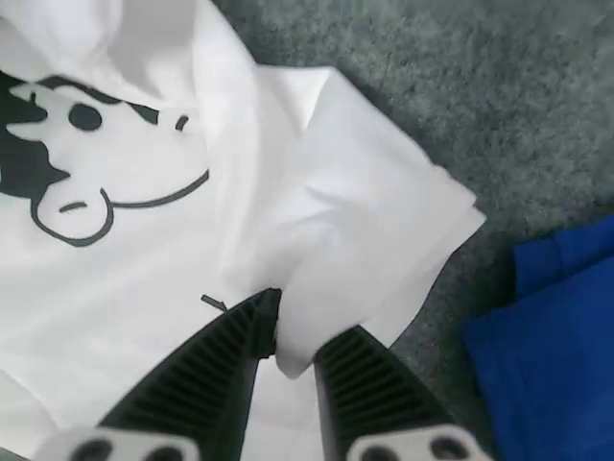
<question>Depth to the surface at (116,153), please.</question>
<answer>6.1 inches</answer>
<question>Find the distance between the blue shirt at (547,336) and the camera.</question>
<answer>6.4 inches</answer>
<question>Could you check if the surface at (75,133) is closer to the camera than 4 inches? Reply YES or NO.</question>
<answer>NO</answer>
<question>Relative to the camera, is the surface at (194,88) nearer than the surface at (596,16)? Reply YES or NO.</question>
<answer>YES</answer>
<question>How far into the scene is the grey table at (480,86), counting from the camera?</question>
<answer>7.0 inches</answer>
